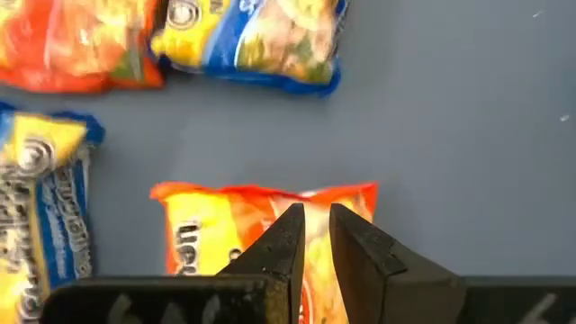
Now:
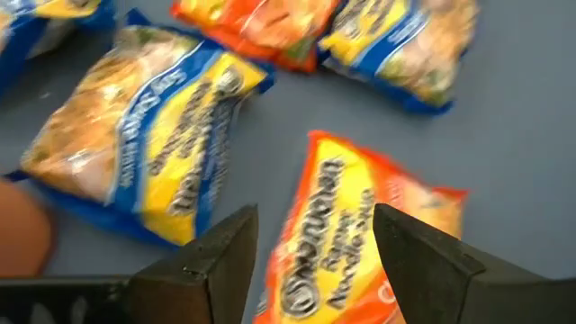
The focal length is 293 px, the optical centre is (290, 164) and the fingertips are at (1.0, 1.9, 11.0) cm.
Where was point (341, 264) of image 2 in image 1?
out of view
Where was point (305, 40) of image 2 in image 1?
[131, 51]
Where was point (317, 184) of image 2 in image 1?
[178, 257]
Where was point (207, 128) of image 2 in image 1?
[25, 232]
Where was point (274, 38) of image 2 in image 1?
[93, 59]
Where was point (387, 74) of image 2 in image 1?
[248, 61]
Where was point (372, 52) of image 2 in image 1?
[223, 35]
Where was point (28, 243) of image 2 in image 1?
out of view
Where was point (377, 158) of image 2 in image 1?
[247, 193]
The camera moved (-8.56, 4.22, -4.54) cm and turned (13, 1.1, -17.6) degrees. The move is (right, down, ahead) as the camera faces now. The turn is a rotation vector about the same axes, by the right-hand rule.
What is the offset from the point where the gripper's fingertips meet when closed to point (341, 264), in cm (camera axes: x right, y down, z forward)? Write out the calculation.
Same point in image 1: out of view, so can't triangulate
Estimated depth: about 14.9 cm
Right of the camera = (x - centre x) * depth / focal length = (341 - 290) * 14.9 / 293 = 2.6 cm
Down from the camera = (y - centre y) * depth / focal length = (264 - 164) * 14.9 / 293 = 5.1 cm
Offset = (right, down, depth) - fingertips = (2.6, 5.1, 14.9) - (1.0, 1.9, 11.0) = (1.6, 3.2, 3.9) cm
Between the fingers? no
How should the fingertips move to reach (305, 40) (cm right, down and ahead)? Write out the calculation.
Same point in image 1: (131, 51)
Lens distortion: small
With the camera's turn undone = (131, 51) rotated by (-13, -1.1, 17.6) degrees = (165, 81)
Disparity in x = 165 - 305 = -140 px
Pixels from centre = 165 - 290 = -125 px
Depth = (focal length * move right - pixels from centre * move ahead) / disparity = (293 * (-8.56) - (-125) * (-4.54)) / (-140) = (-2508.08 - 567.5) / (-140) = -3075.58 / (-140) = 22.0 cm
Right of the camera = (x - centre x) * depth / focal length = (305 - 290) * 22.0 / 293 = 1.1 cm
Down from the camera = (y - centre y) * depth / focal length = (40 - 164) * 22.0 / 293 = -9.3 cm
Offset = (right, down, depth) - fingertips = (1.1, -9.3, 22.0) - (1.0, 1.9, 11.0) = (0.1, -11.2, 11.0) cm
Between the fingers? no
